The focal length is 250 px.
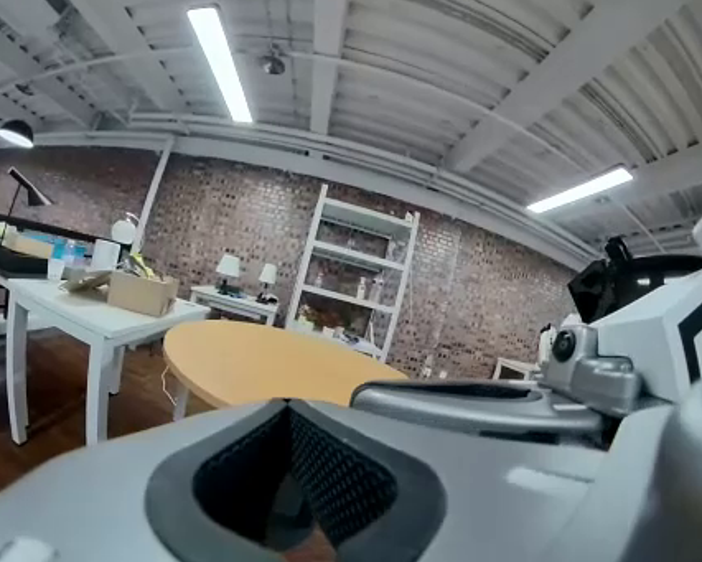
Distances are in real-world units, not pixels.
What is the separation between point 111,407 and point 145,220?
7.940 feet

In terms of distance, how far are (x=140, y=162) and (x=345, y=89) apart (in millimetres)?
2845

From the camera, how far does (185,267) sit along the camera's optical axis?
2.54 m

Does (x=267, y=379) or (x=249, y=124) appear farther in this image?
(x=249, y=124)

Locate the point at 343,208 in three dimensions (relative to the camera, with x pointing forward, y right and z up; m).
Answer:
(2.357, -0.056, 0.694)

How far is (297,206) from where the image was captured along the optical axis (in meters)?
2.85

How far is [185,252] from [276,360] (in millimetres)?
2519

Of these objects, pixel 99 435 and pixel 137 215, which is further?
pixel 137 215

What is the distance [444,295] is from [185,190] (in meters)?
3.54

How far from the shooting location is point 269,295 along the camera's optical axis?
250.1 cm

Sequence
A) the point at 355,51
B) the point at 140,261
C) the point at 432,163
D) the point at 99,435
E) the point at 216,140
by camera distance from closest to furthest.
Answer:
the point at 99,435
the point at 140,261
the point at 355,51
the point at 216,140
the point at 432,163

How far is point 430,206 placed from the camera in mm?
3181

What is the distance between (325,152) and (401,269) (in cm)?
156.5

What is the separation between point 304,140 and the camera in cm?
251.3

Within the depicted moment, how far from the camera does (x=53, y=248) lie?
26.42 inches

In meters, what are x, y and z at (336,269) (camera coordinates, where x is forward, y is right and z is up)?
(2.930, -0.160, 0.135)

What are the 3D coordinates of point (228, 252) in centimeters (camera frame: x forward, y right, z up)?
(266.7, -143.1, 33.7)

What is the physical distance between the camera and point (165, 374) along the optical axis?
5.129 feet

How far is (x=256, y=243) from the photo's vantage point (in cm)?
274.1

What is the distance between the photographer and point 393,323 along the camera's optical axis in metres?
2.39

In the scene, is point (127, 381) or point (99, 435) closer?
point (99, 435)

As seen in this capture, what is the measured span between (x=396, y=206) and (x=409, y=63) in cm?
164.1

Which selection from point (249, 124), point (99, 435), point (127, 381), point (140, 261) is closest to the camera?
point (99, 435)
